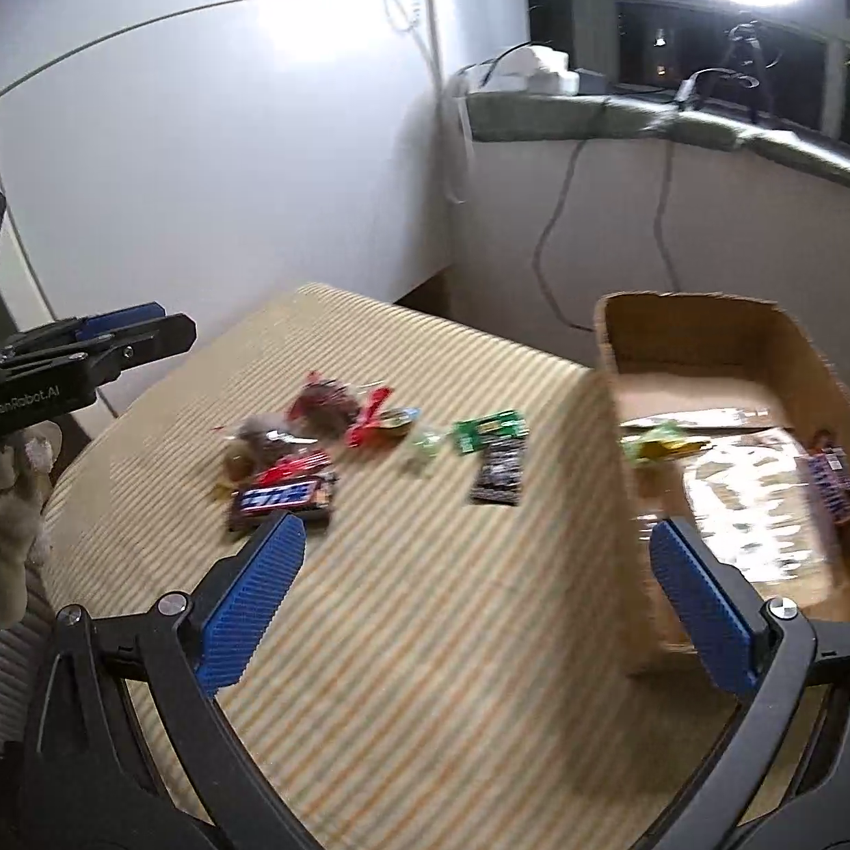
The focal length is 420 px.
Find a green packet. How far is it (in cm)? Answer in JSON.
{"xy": [472, 432], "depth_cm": 29.6}
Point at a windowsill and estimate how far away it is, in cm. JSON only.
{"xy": [499, 114], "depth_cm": 53.1}
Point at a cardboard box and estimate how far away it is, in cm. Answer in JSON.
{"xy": [670, 352], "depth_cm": 33.0}
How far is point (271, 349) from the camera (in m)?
0.397
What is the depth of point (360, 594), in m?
0.218
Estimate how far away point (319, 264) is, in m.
0.539
